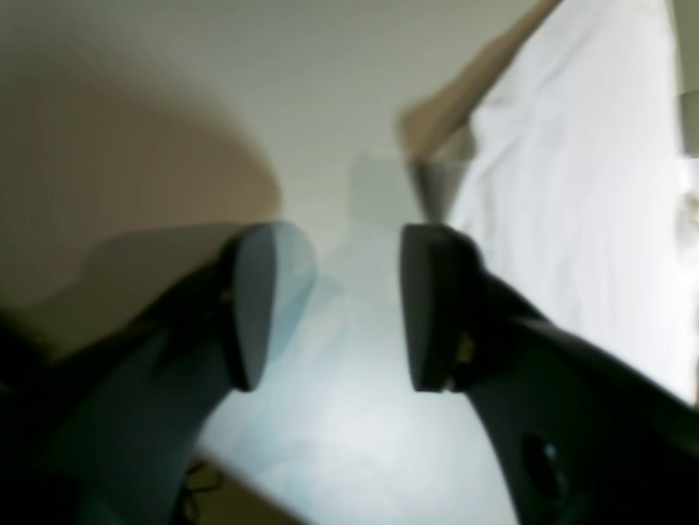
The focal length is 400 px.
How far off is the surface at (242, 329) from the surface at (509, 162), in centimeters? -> My estimate is 17.3 centimeters.
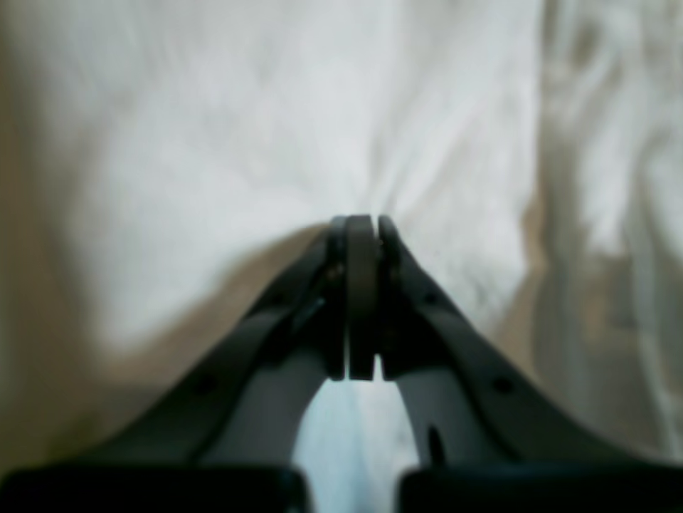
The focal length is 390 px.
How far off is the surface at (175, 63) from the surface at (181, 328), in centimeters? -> My estimate is 9.0 centimeters.
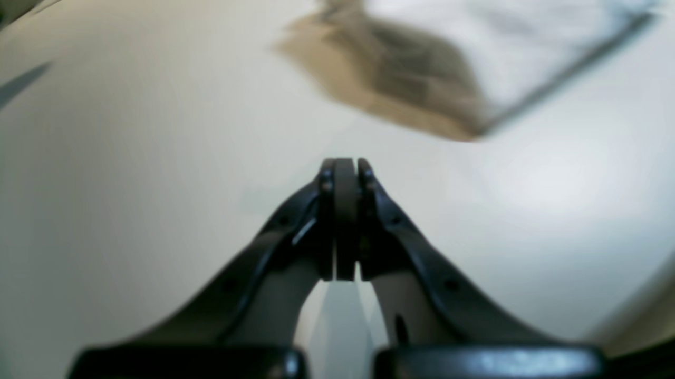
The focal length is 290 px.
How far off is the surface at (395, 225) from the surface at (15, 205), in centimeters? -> My estimate is 31.6 centimeters.
